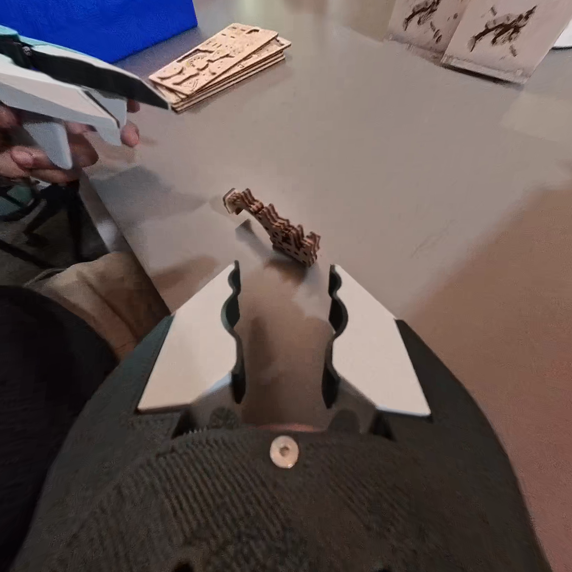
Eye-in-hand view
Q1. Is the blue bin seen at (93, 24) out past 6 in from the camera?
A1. Yes.

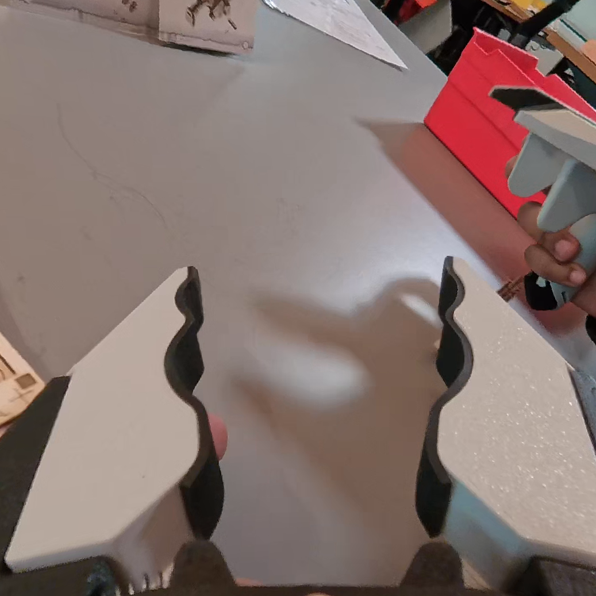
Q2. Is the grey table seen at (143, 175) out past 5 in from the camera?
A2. Yes.

